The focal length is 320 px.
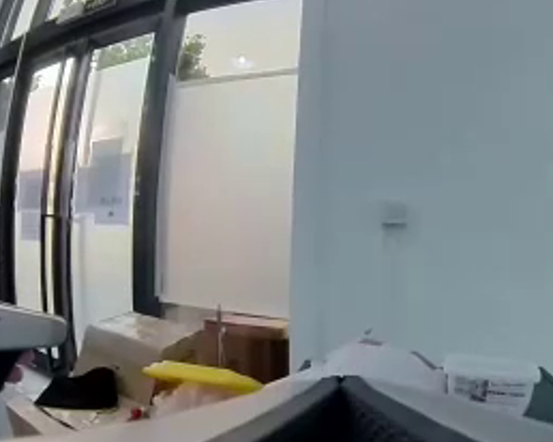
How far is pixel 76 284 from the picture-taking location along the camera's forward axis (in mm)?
2065

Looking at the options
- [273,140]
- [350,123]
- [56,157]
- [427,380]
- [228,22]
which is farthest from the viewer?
[56,157]

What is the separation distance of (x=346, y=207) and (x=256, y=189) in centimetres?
59.7

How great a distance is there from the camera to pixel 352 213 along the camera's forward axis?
3.570 ft

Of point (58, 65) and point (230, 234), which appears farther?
point (58, 65)

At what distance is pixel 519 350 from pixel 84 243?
7.809 feet

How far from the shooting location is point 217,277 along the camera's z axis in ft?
5.46

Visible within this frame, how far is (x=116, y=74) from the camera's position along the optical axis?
1973 millimetres

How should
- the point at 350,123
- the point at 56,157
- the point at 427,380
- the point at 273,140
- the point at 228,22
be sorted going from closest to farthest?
the point at 427,380, the point at 350,123, the point at 273,140, the point at 228,22, the point at 56,157

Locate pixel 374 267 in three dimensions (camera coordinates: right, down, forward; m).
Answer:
(0.327, 0.157, 1.055)

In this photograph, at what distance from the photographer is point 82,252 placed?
2030mm

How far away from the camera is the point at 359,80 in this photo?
1.09 metres

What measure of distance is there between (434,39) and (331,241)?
82.7 centimetres

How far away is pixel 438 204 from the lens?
0.98 meters

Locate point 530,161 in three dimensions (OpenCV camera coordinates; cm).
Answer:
(83.3, -20.3, 86.7)

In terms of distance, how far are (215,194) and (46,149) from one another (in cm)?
152.9

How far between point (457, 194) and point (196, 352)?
122.2cm

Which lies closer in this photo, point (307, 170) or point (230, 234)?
point (307, 170)

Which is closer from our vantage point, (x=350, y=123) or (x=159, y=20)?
(x=350, y=123)

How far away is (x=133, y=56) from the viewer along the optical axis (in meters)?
1.93

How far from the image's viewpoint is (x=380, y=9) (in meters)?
1.07

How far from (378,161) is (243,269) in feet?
2.85

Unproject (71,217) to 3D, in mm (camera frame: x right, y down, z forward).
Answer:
(-1376, -24, 2068)
